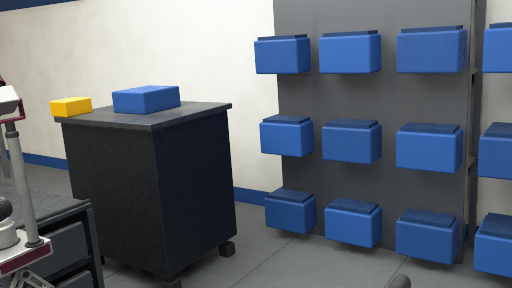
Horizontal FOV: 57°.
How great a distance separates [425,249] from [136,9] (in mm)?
4397

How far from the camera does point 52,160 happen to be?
7.823 meters

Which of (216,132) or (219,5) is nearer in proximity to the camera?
(216,132)

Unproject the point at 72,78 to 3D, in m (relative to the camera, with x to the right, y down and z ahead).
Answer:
(-2.723, -0.972, 7.042)

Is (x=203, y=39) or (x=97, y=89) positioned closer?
(x=203, y=39)

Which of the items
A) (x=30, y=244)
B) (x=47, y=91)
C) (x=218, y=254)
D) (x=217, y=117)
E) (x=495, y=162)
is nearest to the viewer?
(x=30, y=244)

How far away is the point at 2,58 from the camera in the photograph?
8.008 metres

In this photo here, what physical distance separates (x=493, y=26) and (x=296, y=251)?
2449 millimetres

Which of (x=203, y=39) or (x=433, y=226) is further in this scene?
(x=203, y=39)

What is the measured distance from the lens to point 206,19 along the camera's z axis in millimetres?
5384

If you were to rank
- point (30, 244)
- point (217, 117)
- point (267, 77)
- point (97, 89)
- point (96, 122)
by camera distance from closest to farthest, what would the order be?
point (30, 244)
point (96, 122)
point (217, 117)
point (267, 77)
point (97, 89)

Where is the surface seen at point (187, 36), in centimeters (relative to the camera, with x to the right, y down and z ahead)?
(-80.8, -126.9, 560.1)

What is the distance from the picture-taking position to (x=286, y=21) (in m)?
4.310

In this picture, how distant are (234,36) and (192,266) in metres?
2.507

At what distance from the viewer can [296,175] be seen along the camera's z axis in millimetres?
4635

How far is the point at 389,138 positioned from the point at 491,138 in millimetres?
855

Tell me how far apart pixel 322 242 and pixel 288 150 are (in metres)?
0.951

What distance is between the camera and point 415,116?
3.847 metres

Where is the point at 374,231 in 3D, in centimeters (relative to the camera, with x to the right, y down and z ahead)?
(102.1, 75.4, 409.0)

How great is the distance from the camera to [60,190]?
662.1 centimetres

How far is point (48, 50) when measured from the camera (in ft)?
23.687

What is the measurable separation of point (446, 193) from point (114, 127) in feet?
8.770

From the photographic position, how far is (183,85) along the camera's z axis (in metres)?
5.816
